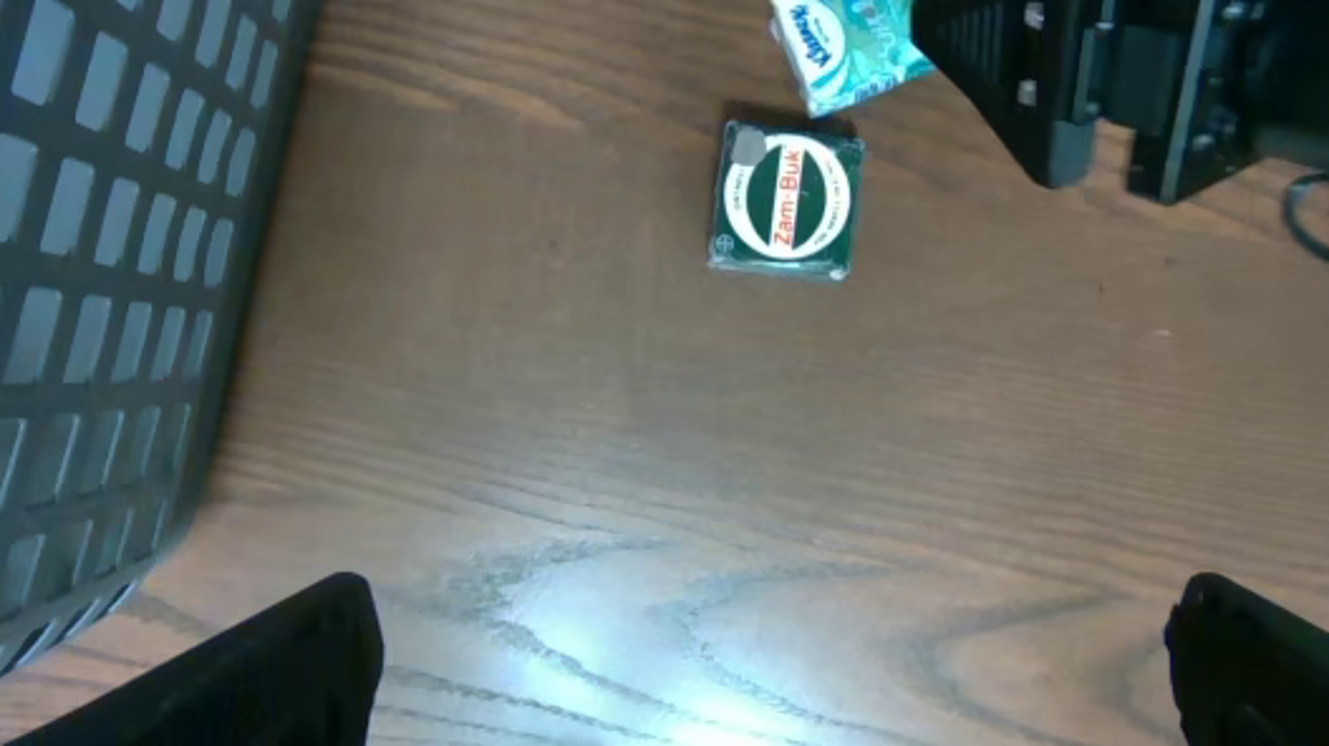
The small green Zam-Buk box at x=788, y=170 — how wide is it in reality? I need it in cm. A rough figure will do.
Somewhere near 6 centimeters.
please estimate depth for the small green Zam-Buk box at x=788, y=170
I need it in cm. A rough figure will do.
Somewhere near 36 centimeters.
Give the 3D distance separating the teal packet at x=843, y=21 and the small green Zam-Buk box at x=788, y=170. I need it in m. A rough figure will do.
approx 0.07 meters
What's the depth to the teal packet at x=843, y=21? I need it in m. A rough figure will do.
The teal packet at x=843, y=21 sits about 0.36 meters away.
